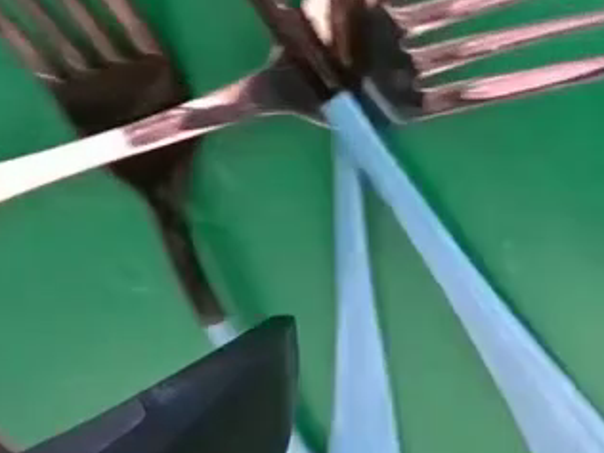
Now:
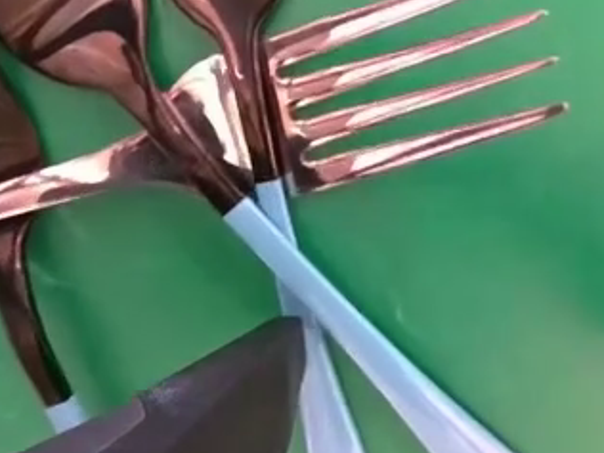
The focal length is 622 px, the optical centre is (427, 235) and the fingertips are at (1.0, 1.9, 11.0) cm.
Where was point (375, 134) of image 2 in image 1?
[485, 66]
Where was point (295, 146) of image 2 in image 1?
[406, 74]
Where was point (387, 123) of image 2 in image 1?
[498, 55]
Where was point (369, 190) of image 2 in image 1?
[478, 119]
